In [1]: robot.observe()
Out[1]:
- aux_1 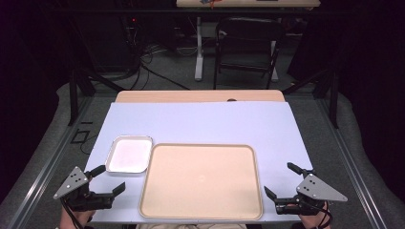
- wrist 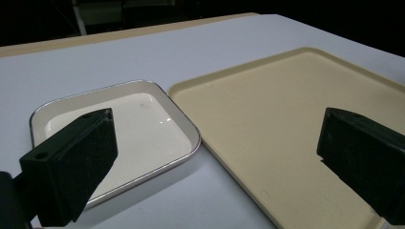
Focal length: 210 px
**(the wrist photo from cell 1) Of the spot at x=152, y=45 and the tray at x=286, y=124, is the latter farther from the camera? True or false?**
False

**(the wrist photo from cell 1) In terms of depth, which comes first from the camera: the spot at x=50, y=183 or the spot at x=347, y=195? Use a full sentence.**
Looking at the spot at x=50, y=183 and the spot at x=347, y=195, the camera sits closer to the spot at x=50, y=183.

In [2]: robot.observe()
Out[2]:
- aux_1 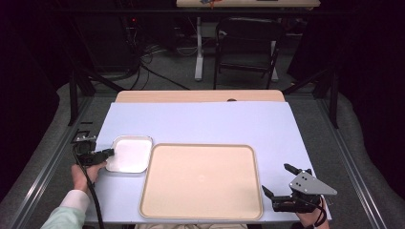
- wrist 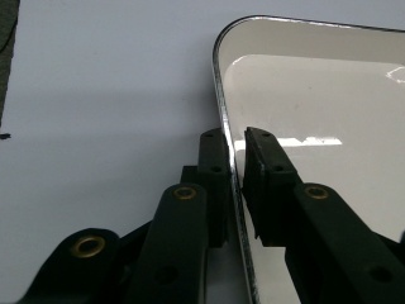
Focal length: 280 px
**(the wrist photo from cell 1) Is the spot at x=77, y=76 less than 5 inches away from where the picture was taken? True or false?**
False

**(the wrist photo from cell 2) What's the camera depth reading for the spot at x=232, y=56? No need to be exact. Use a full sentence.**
The range from the camera to the spot at x=232, y=56 is 5 inches.

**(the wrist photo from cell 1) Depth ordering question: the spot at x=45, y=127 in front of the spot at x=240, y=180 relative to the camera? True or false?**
False

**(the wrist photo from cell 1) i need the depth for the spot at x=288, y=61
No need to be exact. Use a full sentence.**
The spot at x=288, y=61 sits 17 inches from the camera.

